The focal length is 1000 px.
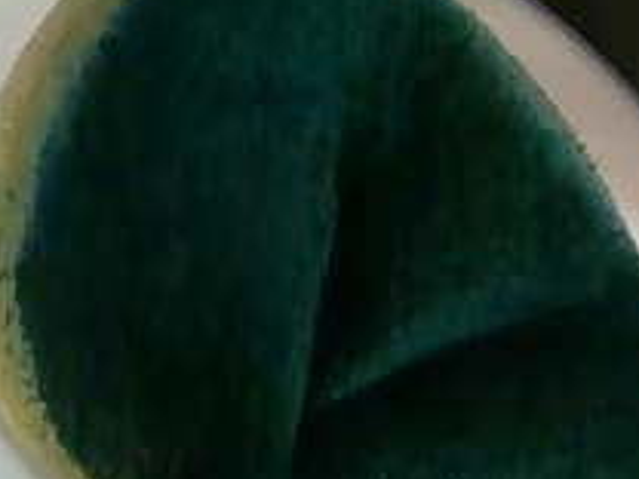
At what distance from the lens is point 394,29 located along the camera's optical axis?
0.094 meters

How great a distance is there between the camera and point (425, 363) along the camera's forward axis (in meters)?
0.096

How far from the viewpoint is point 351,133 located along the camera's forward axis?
92 millimetres

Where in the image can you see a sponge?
(305, 290)

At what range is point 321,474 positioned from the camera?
0.093 metres

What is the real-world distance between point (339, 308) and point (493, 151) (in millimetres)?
21

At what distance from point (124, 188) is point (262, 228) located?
1.3 centimetres

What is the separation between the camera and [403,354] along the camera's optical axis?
9.5cm

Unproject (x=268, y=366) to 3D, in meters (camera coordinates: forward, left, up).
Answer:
(0.087, 0.005, -0.011)

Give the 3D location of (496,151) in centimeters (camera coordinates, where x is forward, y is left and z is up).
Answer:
(9.6, -1.6, 0.8)

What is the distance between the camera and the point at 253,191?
0.089 metres

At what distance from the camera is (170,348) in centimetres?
8.6

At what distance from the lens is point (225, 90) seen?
8.8 centimetres
